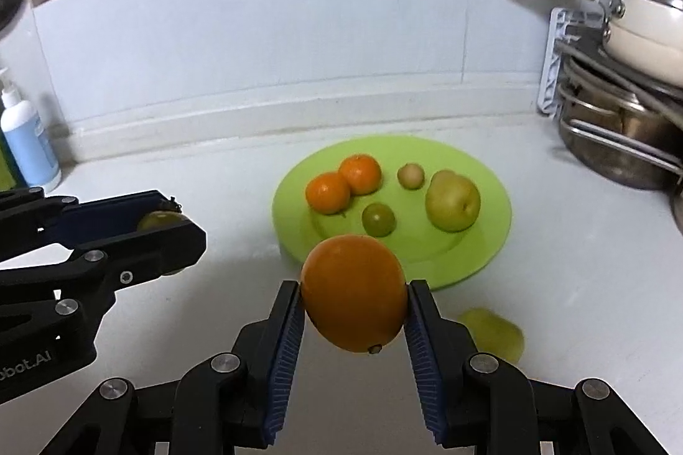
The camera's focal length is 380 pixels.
Question: Compared with the green apple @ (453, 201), is the orange @ (353, 283) down or up in the picture?
Answer: Down

Question: Does the orange @ (353, 283) come in narrower than 20mm? (yes/no)
Answer: No

Question: camera fixed. does the blue-white bottle move left or right to get centred horizontally?
Answer: Right

Question: Could you check if the blue-white bottle is to the left or right of the orange @ (353, 283) in this image?
Answer: Left

Question: in this photo, which way does the blue-white bottle have to slide to end up at the green apple: right or left?
Answer: Right

Question: Which way does the orange @ (353, 283) need to move relative to the camera to reach the lime-green plate @ (442, 258), farther or closer?
Answer: Farther

Question: Answer down or up: on screen, which way is the orange @ (353, 283) from the blue-white bottle?
Answer: Down

